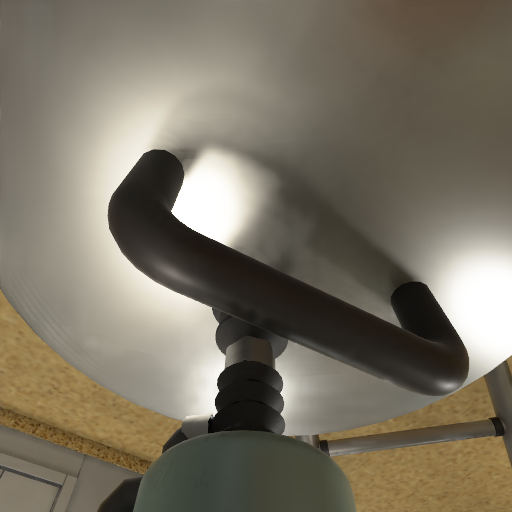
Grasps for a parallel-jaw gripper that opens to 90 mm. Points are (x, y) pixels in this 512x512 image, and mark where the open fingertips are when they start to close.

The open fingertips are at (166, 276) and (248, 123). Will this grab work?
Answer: Yes

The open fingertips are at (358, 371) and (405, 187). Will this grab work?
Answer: Yes

